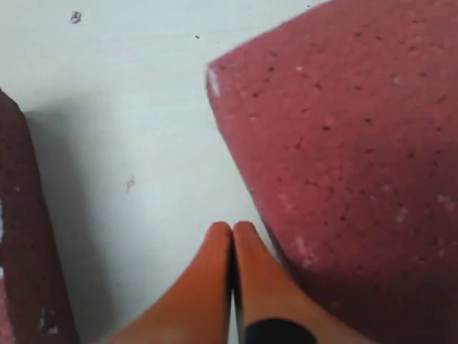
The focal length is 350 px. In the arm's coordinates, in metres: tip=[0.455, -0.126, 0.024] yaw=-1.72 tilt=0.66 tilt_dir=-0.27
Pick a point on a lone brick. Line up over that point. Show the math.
Lone brick: at (28, 251)
Spot straight below the gripper: (223, 253)
Offset right in the picture ≈ -0.073 m
Offset up in the picture ≈ 0.000 m
Picture right, in the arm's axes = (cos(yaw), sin(yaw)) = (cos(-1.72), sin(-1.72)) = (-0.149, -0.989)
Picture up, in the arm's axes = (-sin(yaw), cos(yaw)) = (0.989, -0.149)
Move = offset right · picture right + offset up · picture up = -0.073 · (-0.149, -0.989) + 0.000 · (0.989, -0.149) = (0.011, 0.072) m
New position = tip + move = (0.455, -0.126) + (0.011, 0.072) = (0.466, -0.054) m
Length of the move = √(0.011² + 0.072²) = 0.073 m
Already lined up (within 0.02 m)? 0.073 ≥ 0.02, so no
